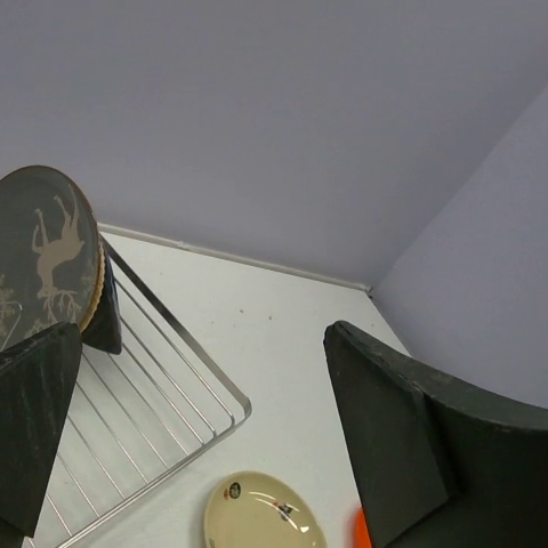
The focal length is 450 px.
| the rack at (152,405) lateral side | Left. |
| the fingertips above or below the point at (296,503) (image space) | Above. |
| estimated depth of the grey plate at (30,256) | 0.48 meters. |
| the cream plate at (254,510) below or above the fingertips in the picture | Below. |
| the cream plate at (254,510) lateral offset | Right 0.04 meters. |
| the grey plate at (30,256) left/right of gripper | Left. |
